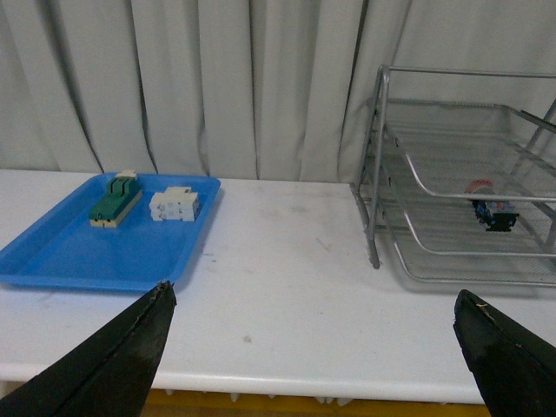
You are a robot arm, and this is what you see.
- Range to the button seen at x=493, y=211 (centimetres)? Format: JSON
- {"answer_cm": 50.5}
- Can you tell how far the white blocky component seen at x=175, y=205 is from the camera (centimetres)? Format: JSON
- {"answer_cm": 58.2}
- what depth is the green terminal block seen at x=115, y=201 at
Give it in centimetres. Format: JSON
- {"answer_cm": 59.7}
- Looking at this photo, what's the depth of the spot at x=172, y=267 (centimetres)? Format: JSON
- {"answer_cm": 50.7}
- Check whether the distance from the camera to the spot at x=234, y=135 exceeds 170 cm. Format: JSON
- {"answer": false}
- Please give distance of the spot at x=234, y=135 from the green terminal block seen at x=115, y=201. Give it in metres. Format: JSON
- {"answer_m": 0.259}
